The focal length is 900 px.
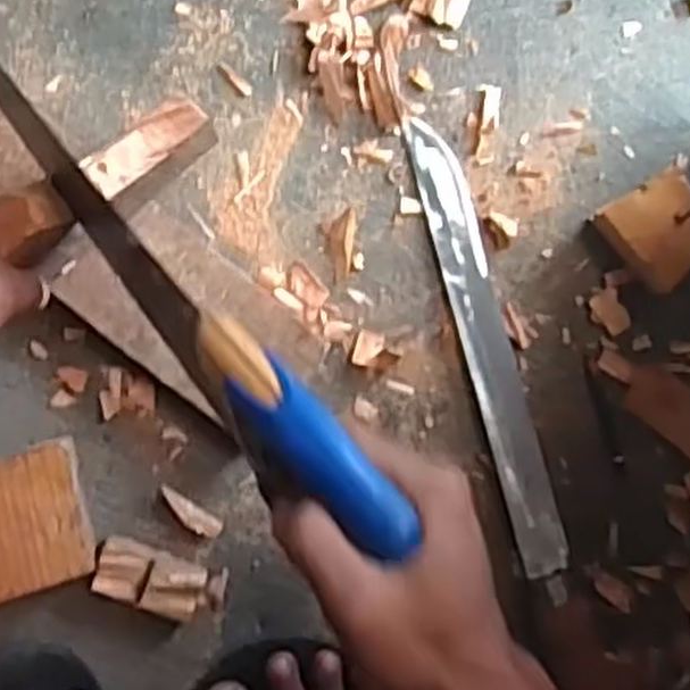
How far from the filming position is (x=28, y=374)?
58.7 centimetres

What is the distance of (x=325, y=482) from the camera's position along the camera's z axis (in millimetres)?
386

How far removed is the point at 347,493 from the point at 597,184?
0.336 metres

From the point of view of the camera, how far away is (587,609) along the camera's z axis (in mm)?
612

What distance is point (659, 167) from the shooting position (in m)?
0.614

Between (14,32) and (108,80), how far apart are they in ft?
0.231

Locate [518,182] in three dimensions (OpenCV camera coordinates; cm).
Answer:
(12.0, -11.3, 60.8)

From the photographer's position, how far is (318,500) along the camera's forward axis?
0.387 metres

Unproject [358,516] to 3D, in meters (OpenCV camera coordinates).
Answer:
(0.006, 0.065, 0.381)

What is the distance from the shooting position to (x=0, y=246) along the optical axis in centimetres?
47.8

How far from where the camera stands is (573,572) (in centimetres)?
61.6

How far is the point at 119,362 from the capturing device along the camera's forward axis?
0.585 m

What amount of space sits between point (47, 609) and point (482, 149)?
402mm

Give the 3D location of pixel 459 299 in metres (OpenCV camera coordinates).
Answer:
(0.076, -0.033, 0.603)

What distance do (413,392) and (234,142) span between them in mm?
203

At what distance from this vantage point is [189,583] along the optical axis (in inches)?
23.28

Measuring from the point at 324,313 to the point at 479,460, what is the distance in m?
0.139
